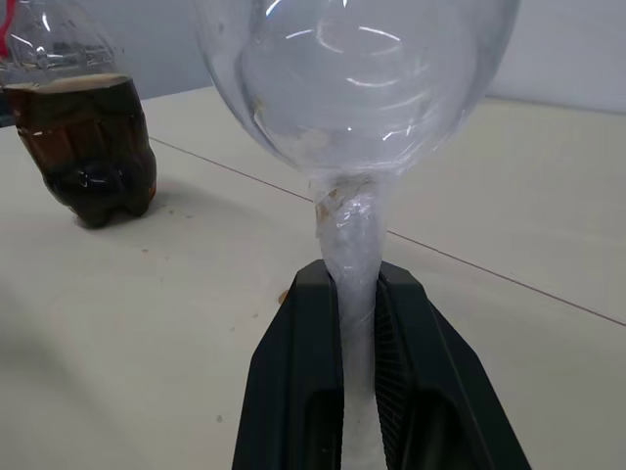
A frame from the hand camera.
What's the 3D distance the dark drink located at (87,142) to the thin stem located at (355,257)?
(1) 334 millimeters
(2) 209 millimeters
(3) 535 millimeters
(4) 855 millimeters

2

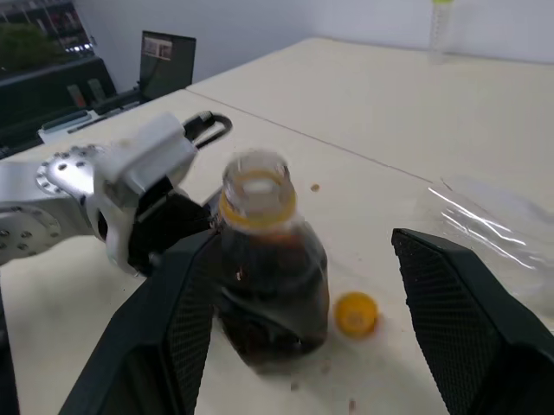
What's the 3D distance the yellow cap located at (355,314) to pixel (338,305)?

14 millimeters

